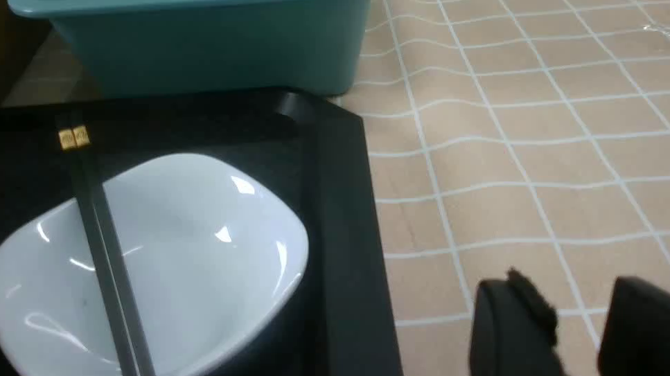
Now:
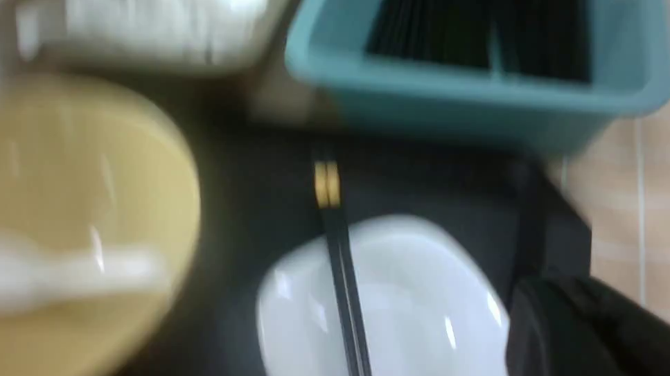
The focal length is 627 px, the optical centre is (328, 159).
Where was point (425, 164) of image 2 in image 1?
[194, 114]
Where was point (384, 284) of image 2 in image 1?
[144, 212]
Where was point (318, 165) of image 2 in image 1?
[64, 131]
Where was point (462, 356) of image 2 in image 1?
[240, 256]
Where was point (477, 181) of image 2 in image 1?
[251, 118]
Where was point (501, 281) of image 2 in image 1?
[284, 195]
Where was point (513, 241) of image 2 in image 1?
[293, 159]
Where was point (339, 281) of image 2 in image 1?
[87, 216]
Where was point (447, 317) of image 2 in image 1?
[219, 223]
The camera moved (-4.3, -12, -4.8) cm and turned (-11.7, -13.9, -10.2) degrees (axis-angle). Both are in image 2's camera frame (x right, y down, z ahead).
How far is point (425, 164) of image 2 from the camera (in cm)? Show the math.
Match in image 1: (194, 114)
Lens distortion: small
Without the rotation = (194, 114) rotated by (11.7, 13.9, 10.2) degrees = (368, -26)
Parallax in y = -26 − 164 = -190 px
Pixels from centre = -26 − 159 = -185 px
Depth = (focal length × move down − pixels from centre × move ahead) ÷ parallax = (627 × (-12) − (-185) × (-4.8)) ÷ (-190) = (-7524 − 888) ÷ (-190) = -8412 ÷ (-190) = 44.3 cm
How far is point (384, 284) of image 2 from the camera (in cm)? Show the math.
Match in image 1: (144, 212)
Lens distortion: small
Without the rotation = (144, 212) rotated by (11.7, 13.9, 10.2) degrees = (305, 65)
Parallax in y = 65 − 284 = -219 px
Pixels from centre = 65 − 159 = -94 px
Depth = (focal length × move down − pixels from centre × move ahead) ÷ parallax = (627 × (-12) − (-94) × (-4.8)) ÷ (-219) = (-7524 − 451.2) ÷ (-219) = -7975.2 ÷ (-219) = 36.4 cm
